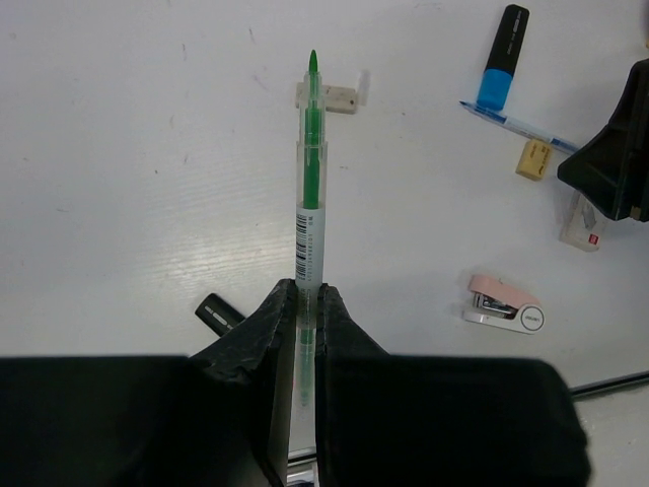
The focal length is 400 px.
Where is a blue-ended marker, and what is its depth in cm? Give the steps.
Position in the image: (508, 43)
Edges: (490, 53), (516, 61)
Apparent size = √((516 - 490)² + (61 - 53)²) = 27 px
Actual size ≈ 2.5 cm
Depth = focal length × actual size / apparent size = 400 × 2.5 / 27 = 37.0 cm
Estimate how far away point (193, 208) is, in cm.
35.4
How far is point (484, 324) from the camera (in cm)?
34.9
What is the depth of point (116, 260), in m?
0.35
